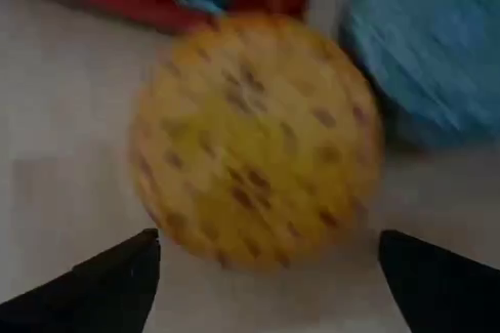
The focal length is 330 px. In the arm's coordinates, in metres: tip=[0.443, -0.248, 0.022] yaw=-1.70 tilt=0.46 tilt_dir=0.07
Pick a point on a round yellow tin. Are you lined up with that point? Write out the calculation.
Round yellow tin: at (256, 137)
Where the gripper would land: (270, 244)
Offset right in the picture ≈ -0.002 m
Offset up in the picture ≈ 0.026 m
Picture right, in the arm's axes = (cos(yaw), sin(yaw)) = (cos(-1.70), sin(-1.70)) = (-0.129, -0.992)
Picture up, in the arm's axes = (-sin(yaw), cos(yaw)) = (0.992, -0.129)
Move = offset right · picture right + offset up · picture up = -0.002 · (-0.129, -0.992) + 0.026 · (0.992, -0.129) = (0.026, -0.001) m
Goal = tip + move = (0.443, -0.248) + (0.026, -0.001) = (0.469, -0.249) m
Length of the move = √(0.026² + (-0.001)²) = 0.026 m
Lined up (within 0.02 m)? 0.026 ≥ 0.02, so no
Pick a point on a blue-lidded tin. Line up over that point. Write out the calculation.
Blue-lidded tin: at (464, 60)
Where the gripper would land: (270, 244)
Offset right in the picture ≈ 0.042 m
Offset up in the picture ≈ 0.041 m
Picture right, in the arm's axes = (cos(yaw), sin(yaw)) = (cos(-1.70), sin(-1.70)) = (-0.129, -0.992)
Picture up, in the arm's axes = (-sin(yaw), cos(yaw)) = (0.992, -0.129)
Move = offset right · picture right + offset up · picture up = 0.042 · (-0.129, -0.992) + 0.041 · (0.992, -0.129) = (0.035, -0.047) m
Goal = tip + move = (0.443, -0.248) + (0.035, -0.047) = (0.478, -0.295) m
Length of the move = √(0.035² + (-0.047)²) = 0.059 m
Lined up before the move (within 0.02 m)? 0.059 ≥ 0.02, so no
